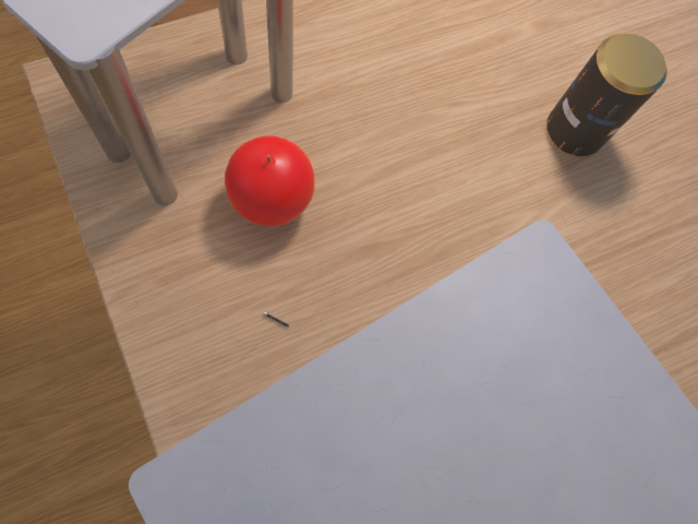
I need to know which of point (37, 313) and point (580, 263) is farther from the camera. Point (37, 313).
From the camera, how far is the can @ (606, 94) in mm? 547 mm.
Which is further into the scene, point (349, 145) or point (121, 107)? Point (349, 145).
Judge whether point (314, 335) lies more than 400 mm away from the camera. Yes.
